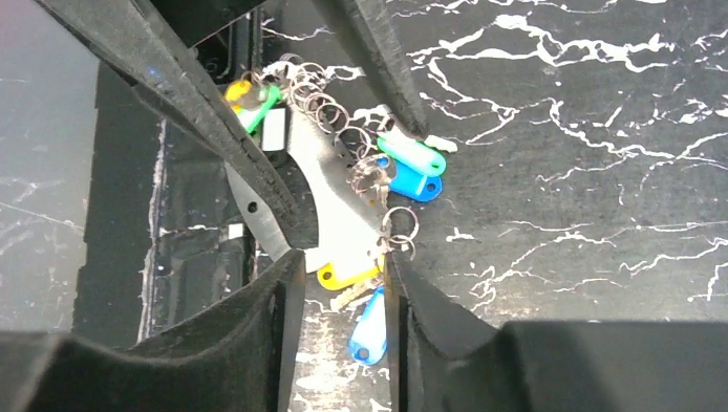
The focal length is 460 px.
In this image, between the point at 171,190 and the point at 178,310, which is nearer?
the point at 178,310

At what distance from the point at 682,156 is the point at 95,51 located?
0.31m

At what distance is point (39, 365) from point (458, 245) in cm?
25.9

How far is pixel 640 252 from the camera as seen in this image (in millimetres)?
266

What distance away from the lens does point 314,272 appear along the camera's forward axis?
29.1 cm

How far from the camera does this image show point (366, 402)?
26.4 centimetres

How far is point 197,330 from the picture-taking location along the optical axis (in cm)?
8.1

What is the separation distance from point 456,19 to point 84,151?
0.29m

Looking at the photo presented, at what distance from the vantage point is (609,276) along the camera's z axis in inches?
10.41

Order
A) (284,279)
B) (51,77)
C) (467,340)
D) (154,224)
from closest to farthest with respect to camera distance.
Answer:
(467,340)
(284,279)
(154,224)
(51,77)

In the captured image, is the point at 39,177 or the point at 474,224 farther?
the point at 39,177

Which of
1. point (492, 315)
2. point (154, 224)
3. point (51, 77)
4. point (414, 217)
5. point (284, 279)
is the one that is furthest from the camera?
point (51, 77)

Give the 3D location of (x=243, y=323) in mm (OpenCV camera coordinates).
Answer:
(-23, 23, 87)

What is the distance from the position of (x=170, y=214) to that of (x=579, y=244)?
26.9 centimetres

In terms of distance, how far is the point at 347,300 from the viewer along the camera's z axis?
282mm

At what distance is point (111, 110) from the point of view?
1.138ft

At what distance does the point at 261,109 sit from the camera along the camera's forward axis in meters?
0.32

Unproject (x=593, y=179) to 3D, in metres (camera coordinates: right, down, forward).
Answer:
(0.143, -0.016, 0.281)

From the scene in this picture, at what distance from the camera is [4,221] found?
1.096 ft

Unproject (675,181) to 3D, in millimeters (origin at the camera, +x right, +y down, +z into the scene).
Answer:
(190, -15, 274)

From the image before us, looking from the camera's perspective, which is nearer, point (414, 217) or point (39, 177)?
point (414, 217)

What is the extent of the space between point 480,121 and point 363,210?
0.10m

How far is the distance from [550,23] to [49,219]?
0.38 m
